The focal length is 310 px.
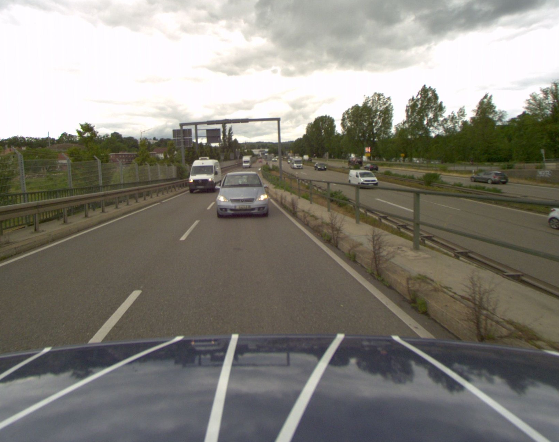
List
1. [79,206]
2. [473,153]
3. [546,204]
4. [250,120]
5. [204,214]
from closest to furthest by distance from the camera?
[79,206] → [204,214] → [546,204] → [250,120] → [473,153]

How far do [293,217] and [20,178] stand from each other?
335 inches

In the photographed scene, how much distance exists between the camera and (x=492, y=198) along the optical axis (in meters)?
26.5

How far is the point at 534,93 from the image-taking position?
53498mm

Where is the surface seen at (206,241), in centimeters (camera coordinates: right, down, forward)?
(-187, 50, 767)

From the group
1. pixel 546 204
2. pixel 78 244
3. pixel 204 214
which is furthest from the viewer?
pixel 546 204

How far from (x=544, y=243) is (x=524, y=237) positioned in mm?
847

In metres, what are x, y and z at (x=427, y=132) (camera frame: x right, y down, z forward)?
(35.82, -22.43, 81.51)

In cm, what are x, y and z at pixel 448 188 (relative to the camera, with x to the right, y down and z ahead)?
(1554, -328, 3193)

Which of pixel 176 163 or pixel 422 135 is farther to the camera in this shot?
pixel 422 135

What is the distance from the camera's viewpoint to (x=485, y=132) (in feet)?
216

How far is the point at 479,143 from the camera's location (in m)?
67.5

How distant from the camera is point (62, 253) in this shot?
21.2 feet

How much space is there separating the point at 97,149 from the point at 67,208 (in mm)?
8408

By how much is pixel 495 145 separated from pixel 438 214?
57.5m

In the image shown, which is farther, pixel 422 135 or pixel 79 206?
pixel 422 135

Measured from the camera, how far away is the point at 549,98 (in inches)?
2050

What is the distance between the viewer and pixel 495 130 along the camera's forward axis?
6875 cm

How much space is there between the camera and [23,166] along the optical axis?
7.95 meters

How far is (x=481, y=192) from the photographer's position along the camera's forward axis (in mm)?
27830

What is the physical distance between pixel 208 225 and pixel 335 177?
139 ft

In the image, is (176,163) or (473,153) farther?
(473,153)

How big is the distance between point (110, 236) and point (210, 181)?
1483 centimetres
